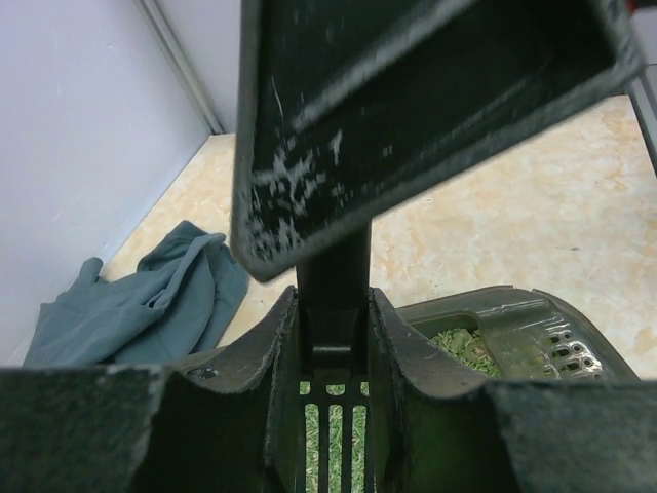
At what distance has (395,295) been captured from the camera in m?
0.42

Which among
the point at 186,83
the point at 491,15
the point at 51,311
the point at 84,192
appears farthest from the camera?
the point at 186,83

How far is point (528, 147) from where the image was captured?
1.707 feet

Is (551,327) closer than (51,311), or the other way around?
(551,327)

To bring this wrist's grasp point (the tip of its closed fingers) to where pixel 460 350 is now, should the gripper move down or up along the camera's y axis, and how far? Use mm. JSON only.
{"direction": "down", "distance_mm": 59}

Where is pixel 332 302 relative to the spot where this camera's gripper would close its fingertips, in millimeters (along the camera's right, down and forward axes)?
(-1, -2, -25)

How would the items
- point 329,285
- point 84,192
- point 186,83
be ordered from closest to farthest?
1. point 329,285
2. point 84,192
3. point 186,83

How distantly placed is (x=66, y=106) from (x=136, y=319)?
380 mm

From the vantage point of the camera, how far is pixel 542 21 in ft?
0.21

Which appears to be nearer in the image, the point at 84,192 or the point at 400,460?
the point at 400,460

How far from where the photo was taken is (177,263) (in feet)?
1.61

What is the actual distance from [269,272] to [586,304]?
0.36 meters

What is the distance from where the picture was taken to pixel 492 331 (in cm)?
27.7

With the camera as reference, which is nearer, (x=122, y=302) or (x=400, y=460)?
(x=400, y=460)

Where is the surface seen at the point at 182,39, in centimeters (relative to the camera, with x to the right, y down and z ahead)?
(-27.4, -37.5, 71.8)

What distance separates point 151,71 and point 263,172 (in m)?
0.75

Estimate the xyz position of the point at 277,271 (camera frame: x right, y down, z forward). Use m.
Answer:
(-0.012, 0.005, 0.089)

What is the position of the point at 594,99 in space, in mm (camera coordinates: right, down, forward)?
(40, -23, 61)

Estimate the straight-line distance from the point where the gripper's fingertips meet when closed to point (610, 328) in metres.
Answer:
0.30

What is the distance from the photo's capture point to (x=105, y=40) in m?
0.62

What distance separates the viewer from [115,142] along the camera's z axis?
63.9 centimetres

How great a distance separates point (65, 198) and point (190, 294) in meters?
0.29

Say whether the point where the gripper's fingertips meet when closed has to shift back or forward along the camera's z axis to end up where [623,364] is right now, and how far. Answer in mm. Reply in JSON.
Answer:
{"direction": "forward", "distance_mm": 99}

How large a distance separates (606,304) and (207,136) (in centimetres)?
74.4

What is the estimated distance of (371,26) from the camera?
6.8 cm

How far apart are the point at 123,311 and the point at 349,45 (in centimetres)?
39.3

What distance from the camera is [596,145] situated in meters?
0.49
